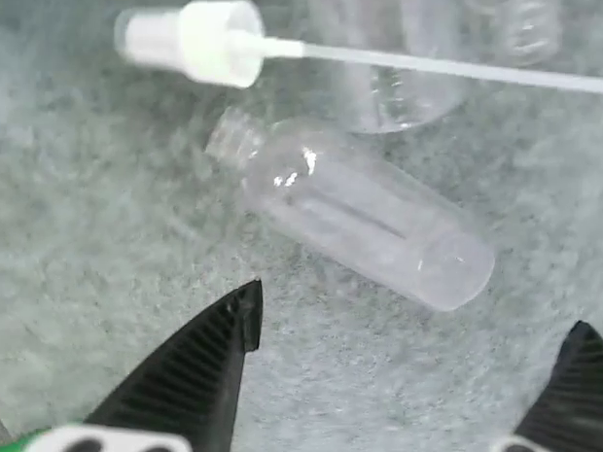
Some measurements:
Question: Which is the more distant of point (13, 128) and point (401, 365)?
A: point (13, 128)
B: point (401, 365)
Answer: B

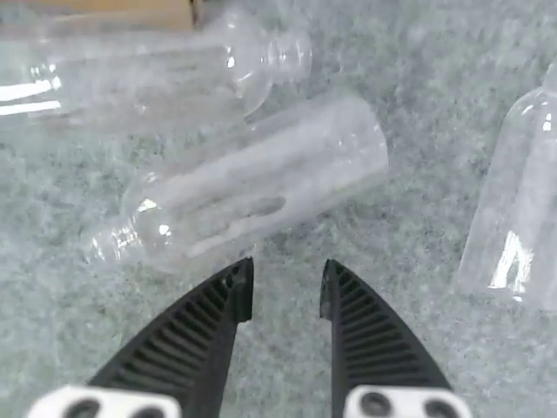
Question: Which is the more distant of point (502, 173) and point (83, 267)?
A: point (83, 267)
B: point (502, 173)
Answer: B

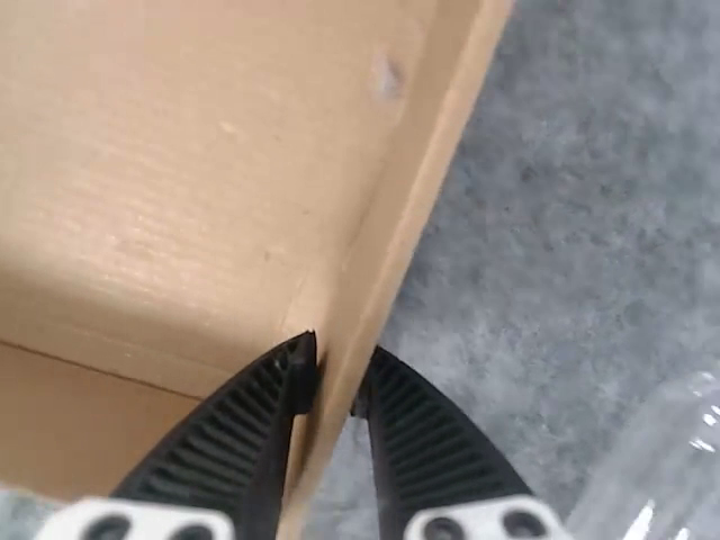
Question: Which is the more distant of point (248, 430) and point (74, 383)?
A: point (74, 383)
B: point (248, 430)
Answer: A

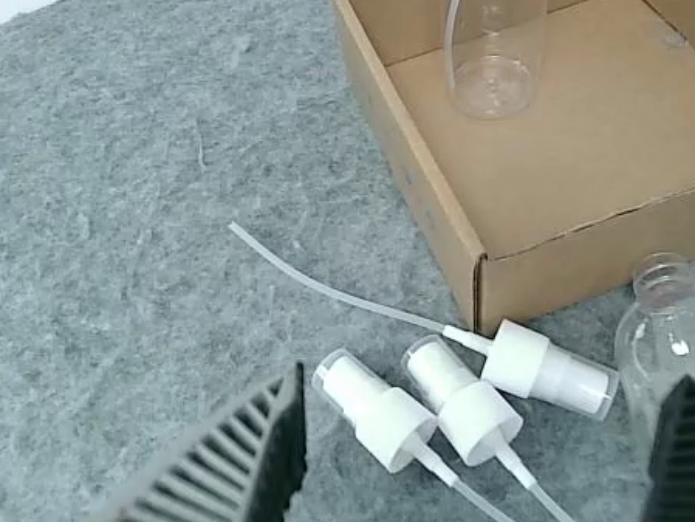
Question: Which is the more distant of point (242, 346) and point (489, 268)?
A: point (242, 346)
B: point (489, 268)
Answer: A

